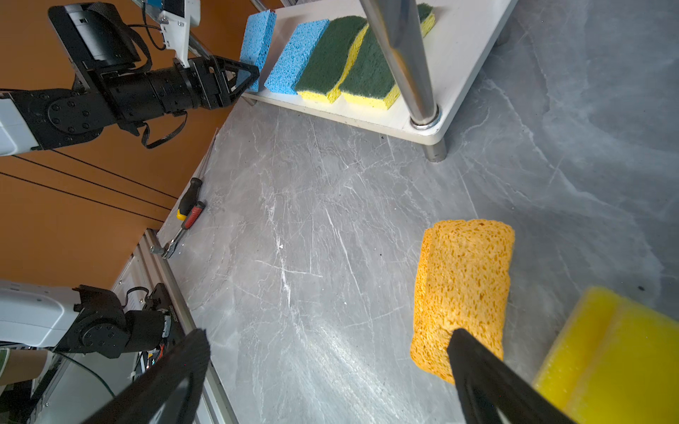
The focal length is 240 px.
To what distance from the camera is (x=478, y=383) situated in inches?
3.10

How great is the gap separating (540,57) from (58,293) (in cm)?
66.9

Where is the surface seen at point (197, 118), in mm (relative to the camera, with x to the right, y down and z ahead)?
(-355, -214, 629)

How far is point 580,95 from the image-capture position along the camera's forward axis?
23.1cm

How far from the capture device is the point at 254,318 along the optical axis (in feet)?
1.15

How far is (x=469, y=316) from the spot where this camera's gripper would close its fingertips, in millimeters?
123

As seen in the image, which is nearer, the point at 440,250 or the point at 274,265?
the point at 440,250

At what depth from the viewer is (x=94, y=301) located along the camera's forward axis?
356mm

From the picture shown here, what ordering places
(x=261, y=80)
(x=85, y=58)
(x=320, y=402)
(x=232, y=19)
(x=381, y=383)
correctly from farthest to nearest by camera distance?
(x=232, y=19)
(x=261, y=80)
(x=85, y=58)
(x=320, y=402)
(x=381, y=383)

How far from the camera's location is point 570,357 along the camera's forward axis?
0.491ft

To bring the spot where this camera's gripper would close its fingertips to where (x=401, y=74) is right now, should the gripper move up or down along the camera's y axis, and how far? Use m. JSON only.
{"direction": "up", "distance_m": 0.149}

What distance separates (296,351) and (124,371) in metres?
0.43

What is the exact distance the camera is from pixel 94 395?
503 mm

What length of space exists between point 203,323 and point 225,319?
0.06 m

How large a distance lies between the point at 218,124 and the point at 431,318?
0.69m

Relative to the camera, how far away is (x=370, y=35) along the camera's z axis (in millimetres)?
288

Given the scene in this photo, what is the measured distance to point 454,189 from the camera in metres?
0.26

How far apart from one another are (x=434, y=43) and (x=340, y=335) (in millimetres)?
324

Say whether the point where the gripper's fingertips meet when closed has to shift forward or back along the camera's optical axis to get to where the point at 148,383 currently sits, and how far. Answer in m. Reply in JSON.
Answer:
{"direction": "back", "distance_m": 0.028}

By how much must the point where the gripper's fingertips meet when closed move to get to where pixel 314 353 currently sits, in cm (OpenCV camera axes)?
(-2.0, 11.5, 18.9)

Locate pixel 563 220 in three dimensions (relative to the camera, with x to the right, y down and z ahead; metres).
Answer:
(0.202, 0.012, 0.206)

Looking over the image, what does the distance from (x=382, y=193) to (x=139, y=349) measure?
1.546 ft

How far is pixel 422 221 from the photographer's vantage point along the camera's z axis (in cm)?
26.9

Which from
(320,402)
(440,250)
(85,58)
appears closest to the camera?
(440,250)

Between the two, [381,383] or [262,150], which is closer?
[381,383]

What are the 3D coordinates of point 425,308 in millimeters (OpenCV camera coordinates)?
(72, 74, 182)
